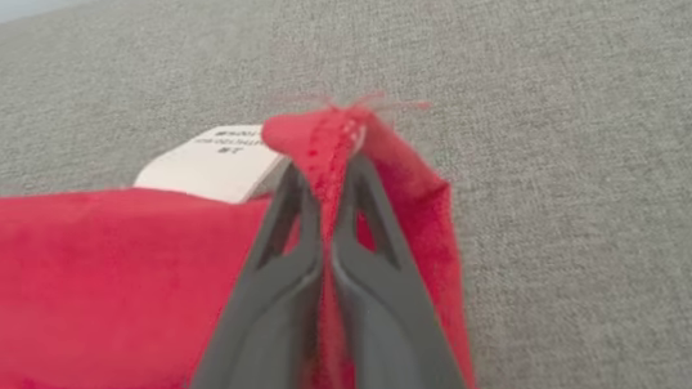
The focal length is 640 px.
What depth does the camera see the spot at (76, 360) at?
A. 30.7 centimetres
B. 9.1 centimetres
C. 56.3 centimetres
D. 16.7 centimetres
D.
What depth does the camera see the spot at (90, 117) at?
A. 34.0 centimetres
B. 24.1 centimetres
B.
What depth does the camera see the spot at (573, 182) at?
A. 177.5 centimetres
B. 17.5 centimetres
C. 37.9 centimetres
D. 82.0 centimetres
B.
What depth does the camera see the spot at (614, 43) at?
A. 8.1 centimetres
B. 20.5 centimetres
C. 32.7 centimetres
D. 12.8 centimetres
B.
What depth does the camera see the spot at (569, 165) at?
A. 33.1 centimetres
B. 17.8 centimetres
B.
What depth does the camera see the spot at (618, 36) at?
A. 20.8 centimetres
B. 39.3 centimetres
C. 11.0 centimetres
A.
